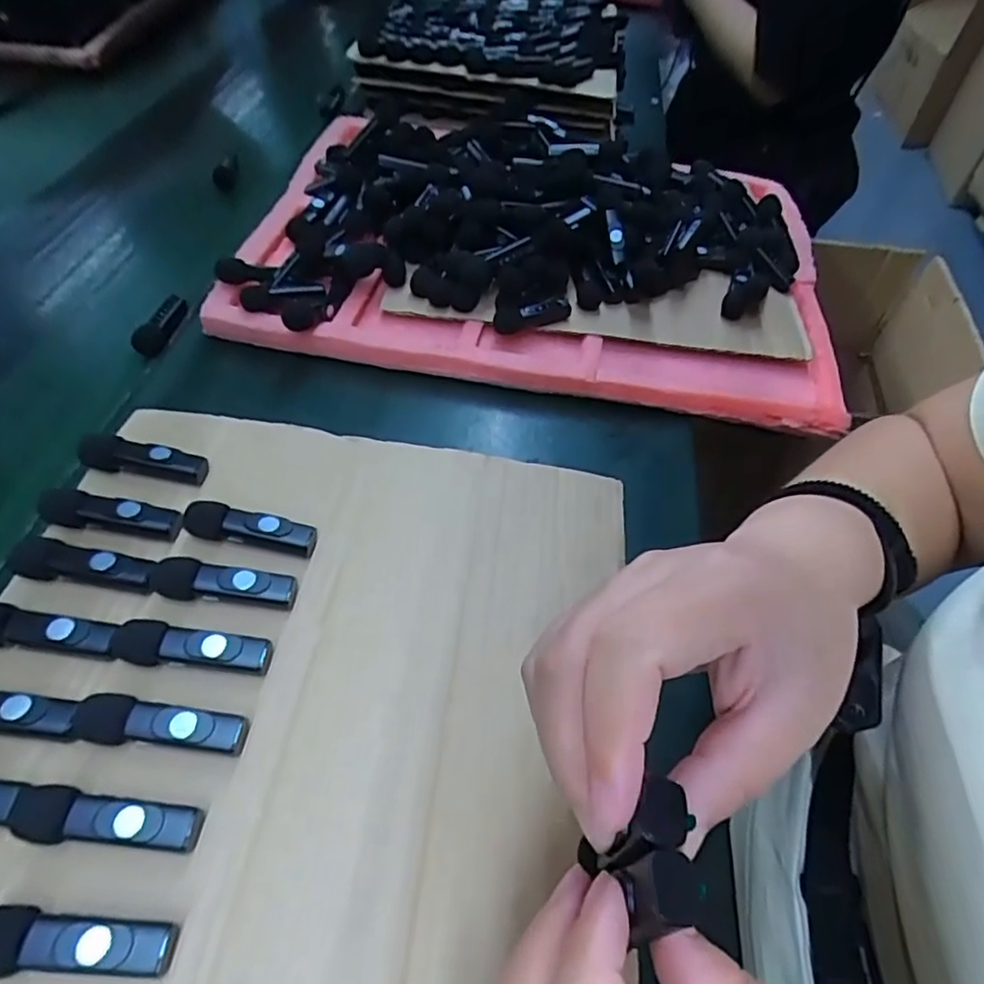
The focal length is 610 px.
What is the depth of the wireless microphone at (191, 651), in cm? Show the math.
Edge pixels: (111, 639), (270, 659)
Real span across the line of sight ≈ 7.1 cm
Apparent span = sqrt((270 - 111)^2 + (659 - 639)^2) = 160 px
Distance from the camera = focal length * real span / apparent span = 610 * 7.1 / 160 = 27.1 cm
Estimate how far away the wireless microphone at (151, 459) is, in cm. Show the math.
Edge pixels: (78, 448), (209, 468)
Real span across the line of sight ≈ 7.1 cm
Apparent span = sqrt((209 - 78)^2 + (468 - 448)^2) = 133 px
Distance from the camera = focal length * real span / apparent span = 610 * 7.1 / 133 = 32.6 cm
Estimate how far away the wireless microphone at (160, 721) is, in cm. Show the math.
Edge pixels: (73, 716), (248, 733)
Real span across the line of sight ≈ 7.2 cm
Apparent span = sqrt((248 - 73)^2 + (733 - 716)^2) = 176 px
Distance from the camera = focal length * real span / apparent span = 610 * 7.2 / 176 = 25.0 cm
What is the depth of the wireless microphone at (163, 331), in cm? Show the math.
Edge pixels: (136, 352), (186, 301)
Real span across the line of sight ≈ 5.7 cm
Apparent span = sqrt((186 - 136)^2 + (352 - 301)^2) = 71 px
Distance from the camera = focal length * real span / apparent span = 610 * 5.7 / 71 = 49.0 cm
